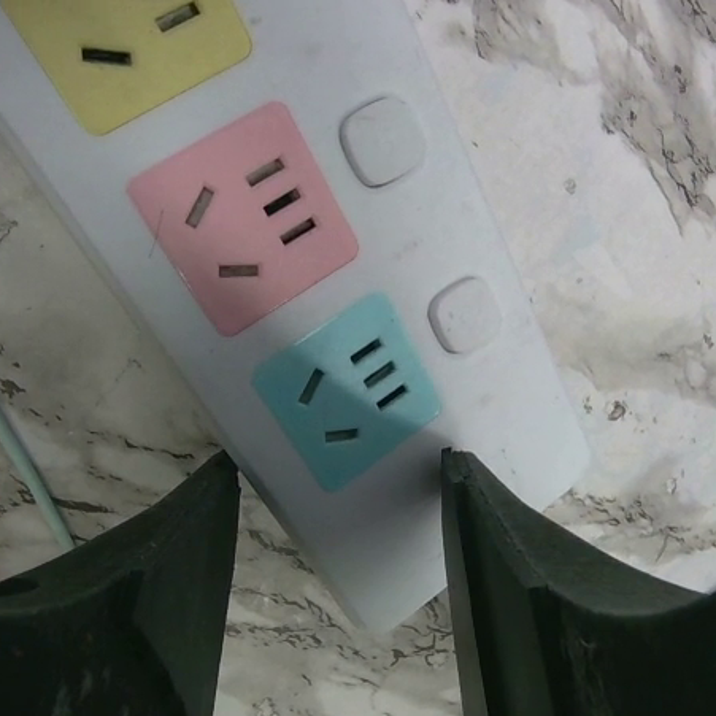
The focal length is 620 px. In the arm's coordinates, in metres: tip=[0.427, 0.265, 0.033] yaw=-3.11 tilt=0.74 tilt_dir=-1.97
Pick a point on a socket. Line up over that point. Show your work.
Socket: pixel (240, 210)
Spot straight below the gripper: (350, 467)
Offset right in the image ≈ -0.025 m
Offset up in the image ≈ 0.058 m
Image right, in the arm's axes = (cos(yaw), sin(yaw)) = (cos(-3.11), sin(-3.11)) = (-1.000, -0.032)
Image up, in the arm's axes = (-sin(yaw), cos(yaw)) = (0.032, -1.000)
Move = offset right · image right + offset up · image up = -0.025 · (-1.000, -0.032) + 0.058 · (0.032, -1.000) = (0.027, -0.057) m
Target = tip + move = (0.427, 0.265) + (0.027, -0.057) = (0.454, 0.208) m
Length of the move = √(0.027² + (-0.057)²) = 0.063 m
Lined up already (within 0.02 m)? 0.063 ≥ 0.02, so no
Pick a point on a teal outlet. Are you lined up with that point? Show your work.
Teal outlet: pixel (350, 389)
Spot straight below the gripper: (350, 467)
Offset right in the image ≈ -0.004 m
Offset up in the image ≈ 0.021 m
Image right, in the arm's axes = (cos(yaw), sin(yaw)) = (cos(-3.11), sin(-3.11)) = (-1.000, -0.032)
Image up, in the arm's axes = (-sin(yaw), cos(yaw)) = (0.032, -1.000)
Move = offset right · image right + offset up · image up = -0.004 · (-1.000, -0.032) + 0.021 · (0.032, -1.000) = (0.005, -0.021) m
Target = tip + move = (0.427, 0.265) + (0.005, -0.021) = (0.432, 0.244) m
Length of the move = √(0.005² + (-0.021)²) = 0.022 m
Lined up (within 0.02 m)? 0.022 ≥ 0.02, so no
